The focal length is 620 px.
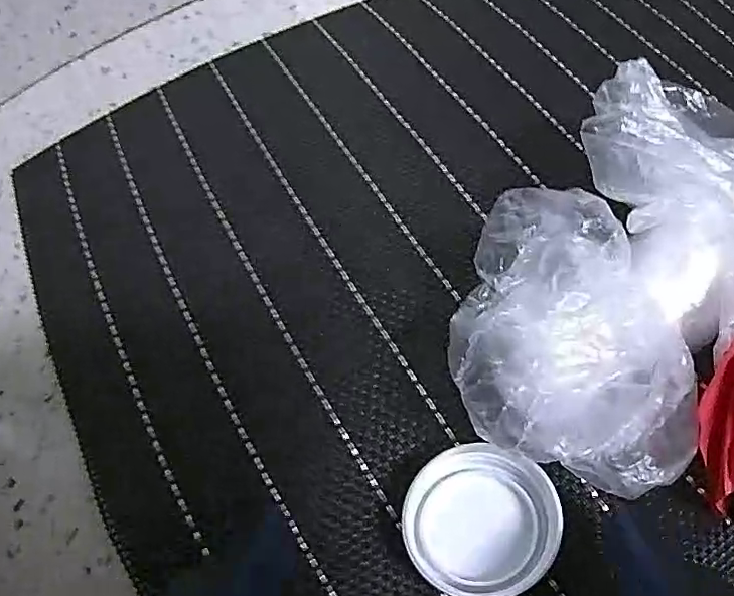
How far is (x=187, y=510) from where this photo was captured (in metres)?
0.132

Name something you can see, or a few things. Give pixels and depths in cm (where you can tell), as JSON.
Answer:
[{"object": "crumpled clear plastic bag", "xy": [624, 280]}, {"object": "black striped mat", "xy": [262, 240], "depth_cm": 16.6}, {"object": "small round white lid", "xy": [482, 520], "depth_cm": 11.5}]

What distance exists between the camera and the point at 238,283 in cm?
16.0

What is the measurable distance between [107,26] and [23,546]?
188 mm

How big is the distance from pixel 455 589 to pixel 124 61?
212mm

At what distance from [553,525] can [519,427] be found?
28mm

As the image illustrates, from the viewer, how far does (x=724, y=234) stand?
0.119 m

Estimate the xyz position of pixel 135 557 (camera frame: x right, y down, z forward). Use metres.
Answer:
(-0.055, 0.058, 0.127)

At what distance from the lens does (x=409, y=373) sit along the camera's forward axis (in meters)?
0.144

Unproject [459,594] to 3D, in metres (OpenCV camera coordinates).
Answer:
(0.017, 0.058, 0.111)

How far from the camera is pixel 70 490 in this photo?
0.136m

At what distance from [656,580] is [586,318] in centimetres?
5.0

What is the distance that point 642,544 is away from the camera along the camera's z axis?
88 millimetres

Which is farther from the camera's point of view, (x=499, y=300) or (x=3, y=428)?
(x=3, y=428)

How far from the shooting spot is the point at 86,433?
0.470 ft

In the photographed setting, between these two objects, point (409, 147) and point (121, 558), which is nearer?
point (121, 558)

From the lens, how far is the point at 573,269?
0.115 metres
